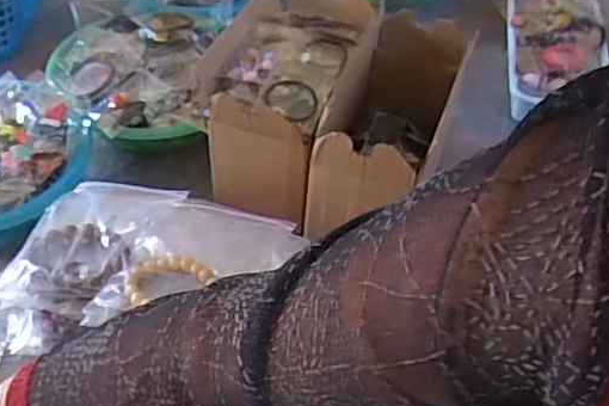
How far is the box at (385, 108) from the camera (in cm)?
68.2
